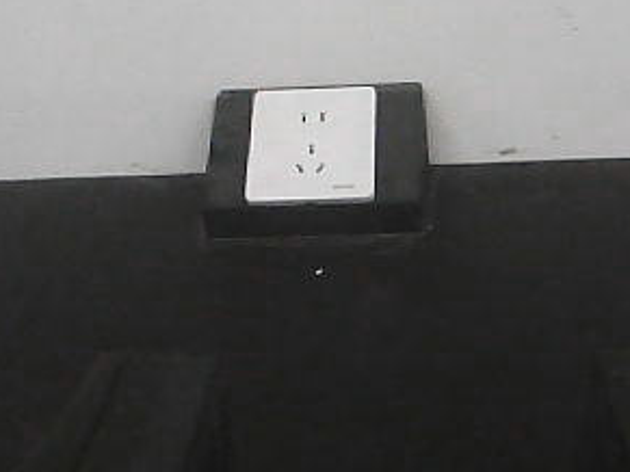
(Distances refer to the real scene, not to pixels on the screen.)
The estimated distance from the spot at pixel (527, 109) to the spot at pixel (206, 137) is twenty-three centimetres.
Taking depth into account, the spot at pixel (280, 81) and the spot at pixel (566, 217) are twenty-two centimetres apart.
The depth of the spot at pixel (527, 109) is seventy-four centimetres.
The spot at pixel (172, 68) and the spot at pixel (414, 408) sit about thirty-two centimetres from each other.
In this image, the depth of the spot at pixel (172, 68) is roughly seventy-six centimetres.
